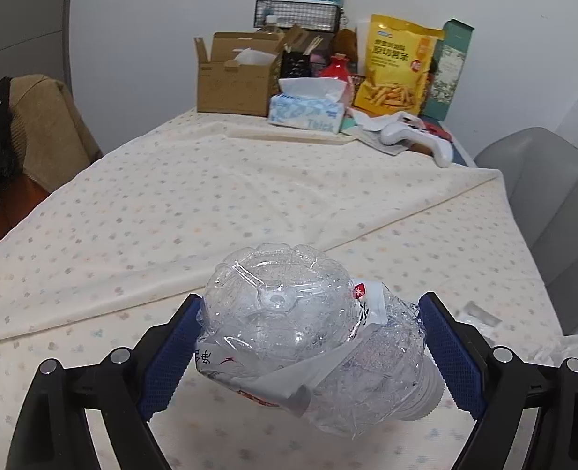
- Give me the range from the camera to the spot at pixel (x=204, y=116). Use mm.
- 562 millimetres
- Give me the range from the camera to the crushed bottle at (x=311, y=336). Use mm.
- 97 millimetres
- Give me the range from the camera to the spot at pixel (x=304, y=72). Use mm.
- 752 millimetres
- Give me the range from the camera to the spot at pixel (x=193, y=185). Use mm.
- 358 millimetres
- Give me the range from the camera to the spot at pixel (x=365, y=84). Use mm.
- 708 millimetres
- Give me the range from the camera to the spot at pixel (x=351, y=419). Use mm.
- 88 millimetres
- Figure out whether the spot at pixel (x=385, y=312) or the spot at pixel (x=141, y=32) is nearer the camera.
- the spot at pixel (x=385, y=312)
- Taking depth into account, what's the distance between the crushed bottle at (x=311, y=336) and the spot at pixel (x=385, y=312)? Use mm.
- 31 millimetres
